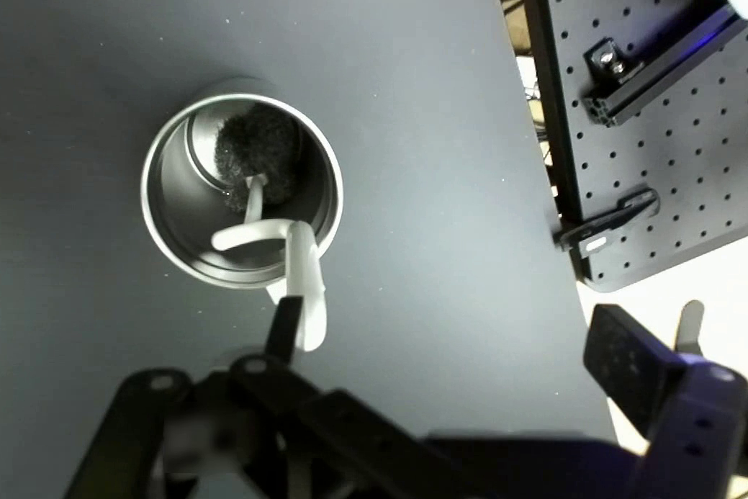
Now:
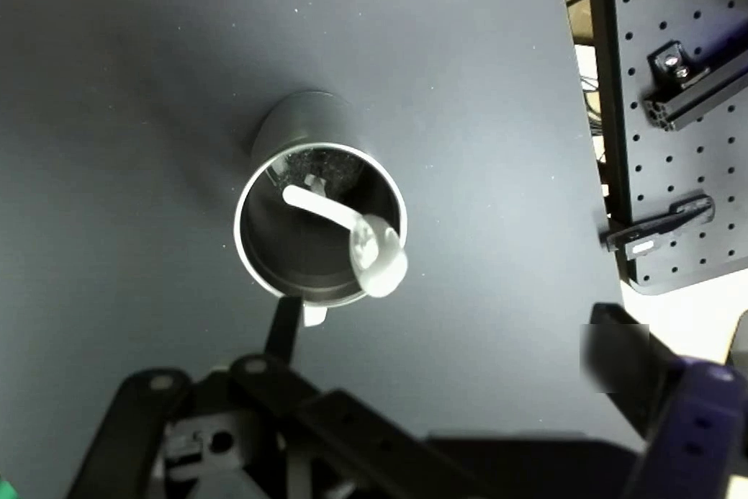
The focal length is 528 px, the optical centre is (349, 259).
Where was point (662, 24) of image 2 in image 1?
[595, 22]
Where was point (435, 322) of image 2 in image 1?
[396, 337]
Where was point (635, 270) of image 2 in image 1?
[589, 268]
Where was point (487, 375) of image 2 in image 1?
[453, 388]
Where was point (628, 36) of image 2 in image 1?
[563, 35]
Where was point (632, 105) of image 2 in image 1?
[573, 103]
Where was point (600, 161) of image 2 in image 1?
[548, 165]
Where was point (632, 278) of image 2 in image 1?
[587, 276]
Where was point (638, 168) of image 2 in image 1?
[584, 166]
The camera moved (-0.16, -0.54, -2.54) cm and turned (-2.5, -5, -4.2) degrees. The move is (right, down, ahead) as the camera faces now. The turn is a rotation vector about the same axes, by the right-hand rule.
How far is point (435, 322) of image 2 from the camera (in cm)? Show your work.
In image 1: (396, 337)
Lens distortion: small
With the camera's turn undone = (396, 337) rotated by (2.5, 5, 4.2) degrees = (437, 319)
Shift in y = 319 - 322 = -3 px, too small to triangulate
Depth ≈ 55.0 cm
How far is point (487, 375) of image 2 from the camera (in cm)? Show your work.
In image 1: (453, 388)
Lens distortion: small
With the camera's turn undone = (453, 388) rotated by (2.5, 5, 4.2) degrees = (491, 375)
Shift in x = 491 - 487 = 4 px, too small to triangulate
Depth ≈ 58.0 cm
